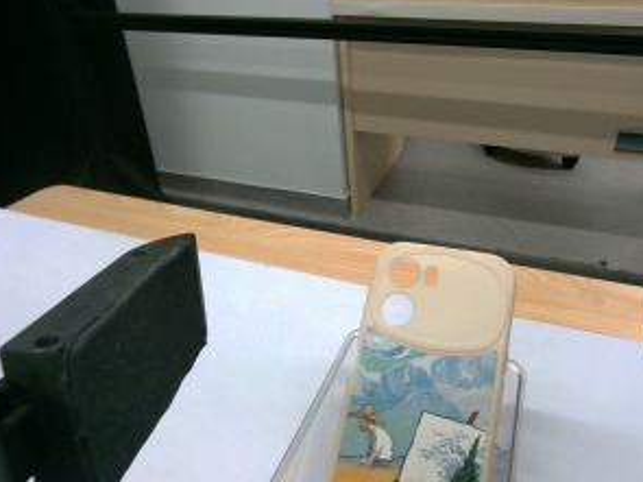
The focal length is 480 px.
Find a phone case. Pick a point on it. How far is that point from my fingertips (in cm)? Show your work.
Where the fingertips would meet: pixel (420, 247), depth ≈ 11.2 cm
Phone case: pixel (423, 398), depth ≈ 24.5 cm
Ahead = object depth − fingertip depth = 24.5 − 11.2 = 13.3 cm
Right of the fingertips ≈ 1.3 cm
Down from the fingertips ≈ 8.6 cm
Straight-line distance = √(ahead² + right² + down²) = √(13.3² + 1.3² + 8.6²) = 15.9 cm
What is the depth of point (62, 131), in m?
1.48
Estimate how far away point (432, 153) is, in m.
2.17
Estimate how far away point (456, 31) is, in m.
0.99
